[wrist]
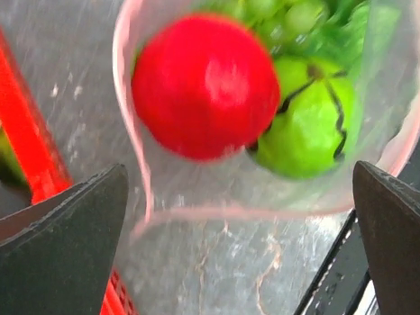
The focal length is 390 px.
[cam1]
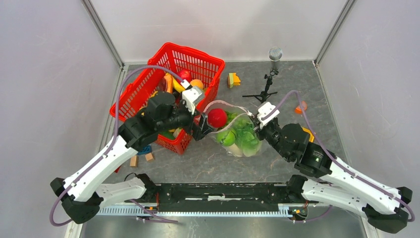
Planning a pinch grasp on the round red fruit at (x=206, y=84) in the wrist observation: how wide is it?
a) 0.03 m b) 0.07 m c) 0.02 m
b
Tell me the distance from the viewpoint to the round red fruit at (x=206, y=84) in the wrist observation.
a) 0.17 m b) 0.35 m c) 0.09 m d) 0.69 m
a
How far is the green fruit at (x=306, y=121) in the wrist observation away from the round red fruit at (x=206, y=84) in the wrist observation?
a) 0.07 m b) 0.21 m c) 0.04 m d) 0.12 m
a
